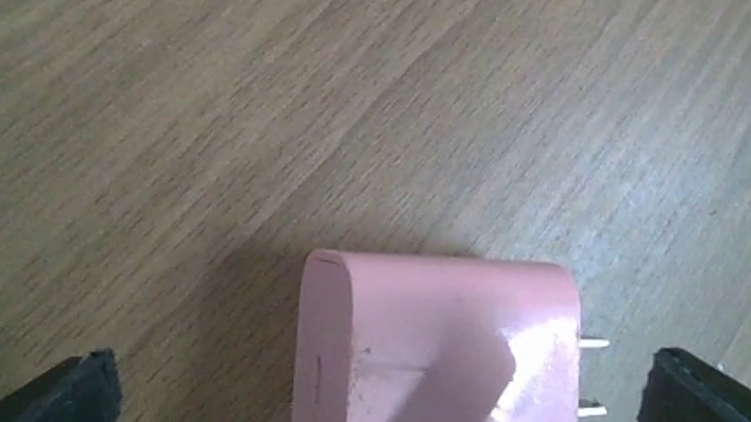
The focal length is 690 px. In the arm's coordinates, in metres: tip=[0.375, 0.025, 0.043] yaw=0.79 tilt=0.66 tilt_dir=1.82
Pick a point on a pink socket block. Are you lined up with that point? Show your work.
Pink socket block: at (435, 389)
Spot straight below the gripper: (363, 388)
Gap right in the image ≈ 0.011 m
Gap up in the image ≈ -0.001 m
Image right, in the arm's axes = (cos(yaw), sin(yaw)) = (cos(0.79), sin(0.79)) = (0.704, 0.710)
Image up, in the arm's axes = (-sin(yaw), cos(yaw)) = (-0.710, 0.704)
Move = gap right × image right + gap up × image up = 0.011 × (0.704, 0.710) + (-0.001) × (-0.710, 0.704) = (0.008, 0.007) m
New position = tip + move = (0.375, 0.025) + (0.008, 0.007) = (0.383, 0.032) m
Length of the move = √(0.008² + 0.007²) = 0.011 m
Lined up (within 0.02 m)? 0.011 < 0.02, so yes
